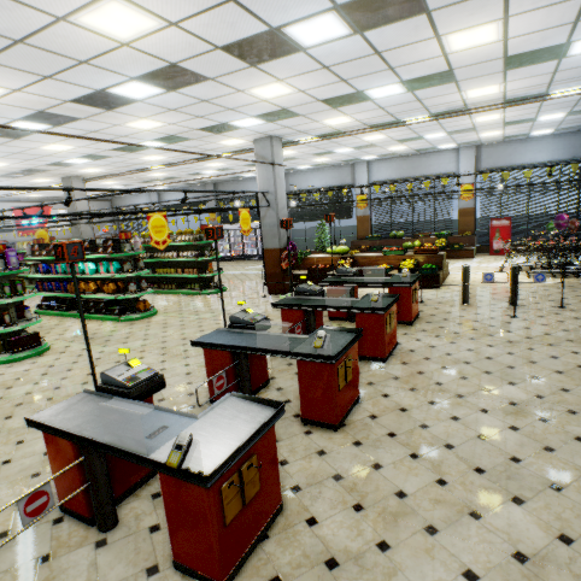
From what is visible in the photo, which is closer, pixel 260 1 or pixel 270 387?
pixel 260 1

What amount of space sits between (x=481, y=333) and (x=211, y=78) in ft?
22.7

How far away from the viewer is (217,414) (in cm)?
336

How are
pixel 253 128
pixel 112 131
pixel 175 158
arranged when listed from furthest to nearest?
pixel 175 158, pixel 253 128, pixel 112 131

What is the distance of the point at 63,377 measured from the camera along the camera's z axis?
23.3ft

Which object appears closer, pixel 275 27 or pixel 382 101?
pixel 275 27

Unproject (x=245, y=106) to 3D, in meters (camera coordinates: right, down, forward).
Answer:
(-1.00, -4.03, 8.55)

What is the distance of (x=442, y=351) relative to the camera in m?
6.95

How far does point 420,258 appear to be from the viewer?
12.9 meters

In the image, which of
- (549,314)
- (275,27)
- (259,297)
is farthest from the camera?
(259,297)

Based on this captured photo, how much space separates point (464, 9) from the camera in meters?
5.04

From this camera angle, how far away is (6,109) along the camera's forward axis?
7.33 meters

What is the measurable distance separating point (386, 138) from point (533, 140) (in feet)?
25.6

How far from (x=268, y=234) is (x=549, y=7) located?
875 centimetres

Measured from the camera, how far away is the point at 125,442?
3003mm

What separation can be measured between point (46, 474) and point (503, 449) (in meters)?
5.04

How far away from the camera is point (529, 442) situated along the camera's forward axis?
4.18m

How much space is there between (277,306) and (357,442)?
340 centimetres

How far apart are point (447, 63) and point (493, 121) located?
6.93 m

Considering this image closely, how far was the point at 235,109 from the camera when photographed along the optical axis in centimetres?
867

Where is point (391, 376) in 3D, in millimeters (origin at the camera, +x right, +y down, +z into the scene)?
(1587, 1367, 6081)

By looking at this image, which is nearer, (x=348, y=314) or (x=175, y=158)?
(x=348, y=314)

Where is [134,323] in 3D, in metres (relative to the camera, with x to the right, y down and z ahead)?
(-4.36, 0.94, 10.69)
